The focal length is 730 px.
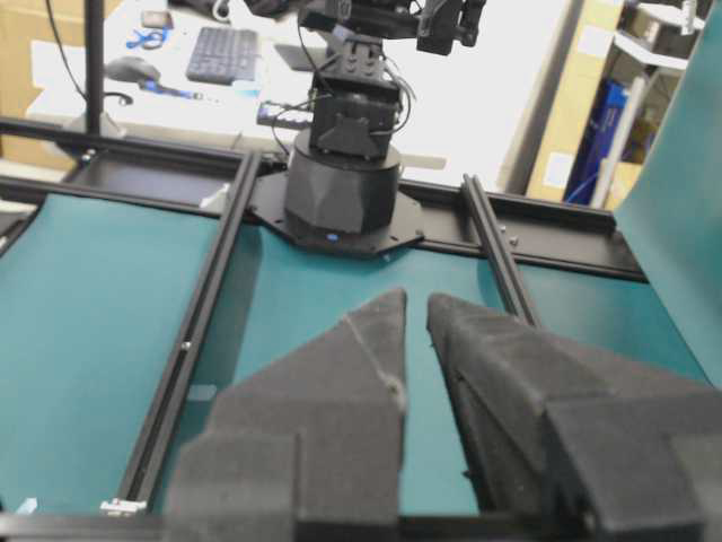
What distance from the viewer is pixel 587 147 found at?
265.5cm

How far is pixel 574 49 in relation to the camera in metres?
2.319

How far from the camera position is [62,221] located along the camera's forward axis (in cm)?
76.0

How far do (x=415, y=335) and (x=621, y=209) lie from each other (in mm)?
436

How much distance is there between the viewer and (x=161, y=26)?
5.096 feet

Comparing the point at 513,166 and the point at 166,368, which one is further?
the point at 513,166

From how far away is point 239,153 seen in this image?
37.46 inches

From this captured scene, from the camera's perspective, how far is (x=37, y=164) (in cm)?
237.5

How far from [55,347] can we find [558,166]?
7.077ft

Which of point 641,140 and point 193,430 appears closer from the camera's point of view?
point 193,430

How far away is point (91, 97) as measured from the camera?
925 mm

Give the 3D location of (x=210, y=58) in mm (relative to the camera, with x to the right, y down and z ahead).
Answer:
(-282, -427, 1402)

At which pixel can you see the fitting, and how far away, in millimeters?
[115,505], 398 millimeters

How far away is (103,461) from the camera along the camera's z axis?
19.47 inches

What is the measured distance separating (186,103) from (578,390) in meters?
1.191

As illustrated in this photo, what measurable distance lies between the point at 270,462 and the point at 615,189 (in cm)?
250.1

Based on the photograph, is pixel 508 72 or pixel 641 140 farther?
pixel 641 140

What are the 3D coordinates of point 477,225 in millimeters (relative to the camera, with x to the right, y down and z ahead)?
(145, -67, 884)
